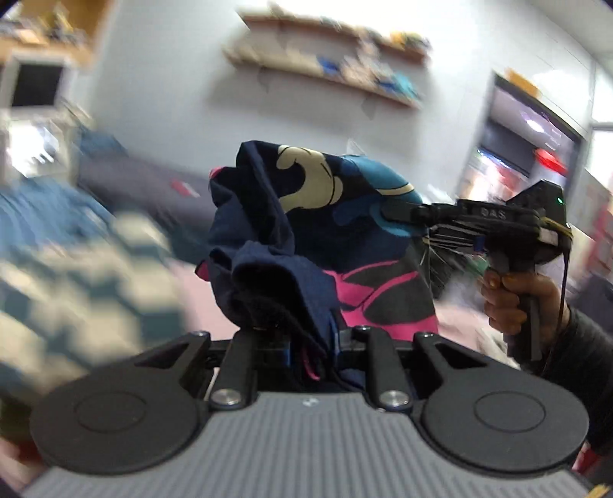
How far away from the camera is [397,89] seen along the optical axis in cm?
137.6

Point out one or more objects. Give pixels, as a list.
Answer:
- navy printed garment [329, 245]

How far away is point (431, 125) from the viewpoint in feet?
4.900

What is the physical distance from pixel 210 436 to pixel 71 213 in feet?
2.760

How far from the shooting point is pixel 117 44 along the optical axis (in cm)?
141.6

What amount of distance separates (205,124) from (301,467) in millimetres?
1919

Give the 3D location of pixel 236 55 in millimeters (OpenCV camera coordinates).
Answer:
(-440, -1160, 1379)

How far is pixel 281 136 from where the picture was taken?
1.614 meters

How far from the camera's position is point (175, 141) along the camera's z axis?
1.676 meters

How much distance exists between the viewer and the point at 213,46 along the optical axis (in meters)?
1.440

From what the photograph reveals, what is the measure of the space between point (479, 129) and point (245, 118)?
1485 mm

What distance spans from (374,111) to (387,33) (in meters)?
0.540

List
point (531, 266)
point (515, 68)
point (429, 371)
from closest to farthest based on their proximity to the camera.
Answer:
point (429, 371), point (531, 266), point (515, 68)

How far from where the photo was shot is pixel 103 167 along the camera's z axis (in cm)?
129.0

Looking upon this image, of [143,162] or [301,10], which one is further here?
[143,162]

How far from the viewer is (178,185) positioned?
4.535 ft

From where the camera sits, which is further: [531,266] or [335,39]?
[335,39]

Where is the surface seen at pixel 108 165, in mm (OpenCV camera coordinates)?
(-1213, -505, 1342)
